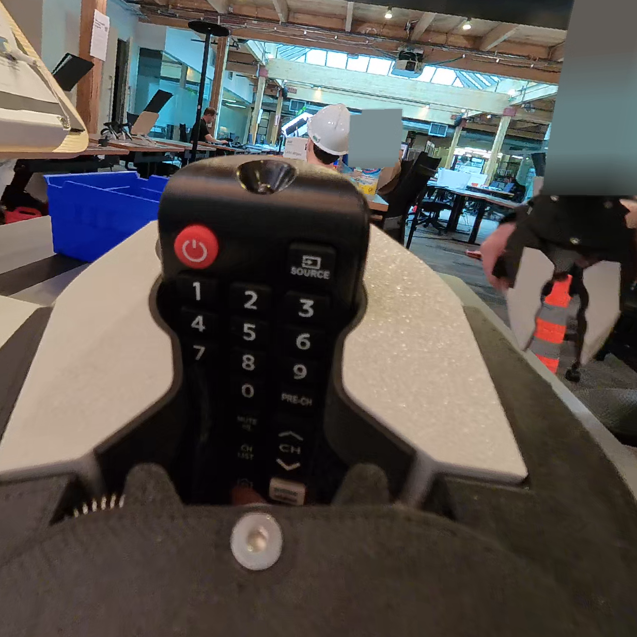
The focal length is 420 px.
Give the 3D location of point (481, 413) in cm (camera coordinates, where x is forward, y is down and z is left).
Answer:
(7.6, 1.4, -2.5)

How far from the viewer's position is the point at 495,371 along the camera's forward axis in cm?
8.3

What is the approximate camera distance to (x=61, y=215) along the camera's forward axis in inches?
18.45

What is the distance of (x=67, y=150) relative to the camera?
31.3 centimetres

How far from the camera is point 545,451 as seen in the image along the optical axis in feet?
0.237

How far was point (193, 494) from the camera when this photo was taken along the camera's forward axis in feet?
0.345

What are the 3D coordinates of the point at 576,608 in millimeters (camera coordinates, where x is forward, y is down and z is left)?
(57, 31, -28)

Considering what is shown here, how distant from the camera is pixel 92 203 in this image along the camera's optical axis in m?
0.455

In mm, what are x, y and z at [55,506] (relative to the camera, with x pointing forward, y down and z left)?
(56, 25, 36)

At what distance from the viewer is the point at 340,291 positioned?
0.086m

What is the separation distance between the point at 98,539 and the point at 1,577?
0.010 m

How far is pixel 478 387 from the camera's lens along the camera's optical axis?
0.080 m

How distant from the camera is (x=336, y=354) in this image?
0.082m
